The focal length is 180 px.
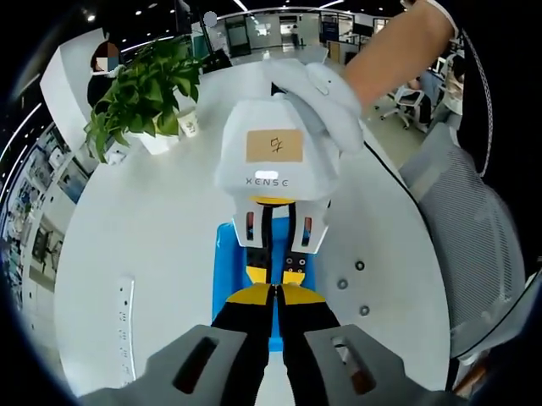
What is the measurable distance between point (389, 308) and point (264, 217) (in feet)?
0.752

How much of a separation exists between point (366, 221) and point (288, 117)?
0.260m

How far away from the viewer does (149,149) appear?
0.457m

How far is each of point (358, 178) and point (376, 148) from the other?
13.2 cm

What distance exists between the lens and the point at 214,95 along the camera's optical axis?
2.338ft

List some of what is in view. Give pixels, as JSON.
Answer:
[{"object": "grey mesh chair", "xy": [470, 229]}]

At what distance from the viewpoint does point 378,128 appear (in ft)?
5.454

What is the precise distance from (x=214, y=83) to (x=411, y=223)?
3.845 ft

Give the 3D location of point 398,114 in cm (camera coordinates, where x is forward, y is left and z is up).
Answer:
(170.4, -162.1, 117.4)

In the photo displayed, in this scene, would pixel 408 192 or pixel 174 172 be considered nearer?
pixel 408 192

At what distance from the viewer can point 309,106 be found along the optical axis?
0.077m

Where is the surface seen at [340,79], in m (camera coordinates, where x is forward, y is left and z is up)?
(0.064, -0.030, 0.058)

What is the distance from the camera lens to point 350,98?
6.6cm

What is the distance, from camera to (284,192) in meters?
0.080

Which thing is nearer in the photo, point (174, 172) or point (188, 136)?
point (174, 172)

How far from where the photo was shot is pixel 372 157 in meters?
0.361

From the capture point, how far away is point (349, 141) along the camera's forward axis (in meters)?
0.076

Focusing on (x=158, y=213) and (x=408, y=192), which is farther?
(x=158, y=213)
